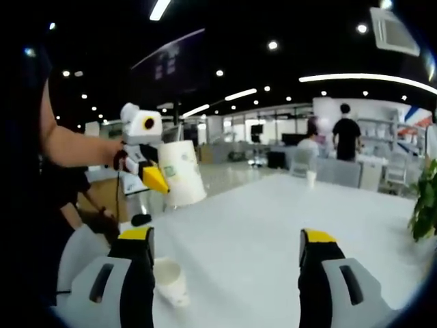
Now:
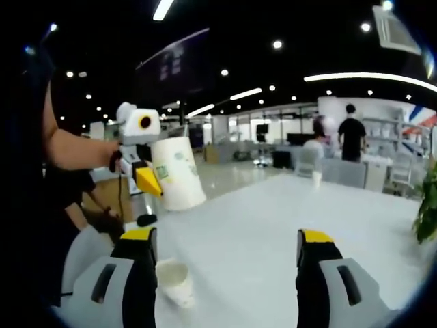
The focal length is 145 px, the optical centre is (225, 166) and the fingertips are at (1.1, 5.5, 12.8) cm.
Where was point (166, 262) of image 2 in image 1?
[159, 261]
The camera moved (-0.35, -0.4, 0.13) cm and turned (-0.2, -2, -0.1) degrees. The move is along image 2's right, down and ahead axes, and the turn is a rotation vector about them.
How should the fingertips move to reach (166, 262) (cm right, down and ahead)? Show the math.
Same point in image 1: (159, 261)
Lens distortion: too large to triangulate
Depth: about 22.2 cm
Right of the camera: about -11.7 cm
Down from the camera: about 18.9 cm
From the fingertips = (right, down, depth) - fingertips = (-11.7, 18.9, 22.2) - (1.1, 5.5, 12.8) = (-12.8, 13.4, 9.4) cm
If I closed now, would that point be between the fingertips? no
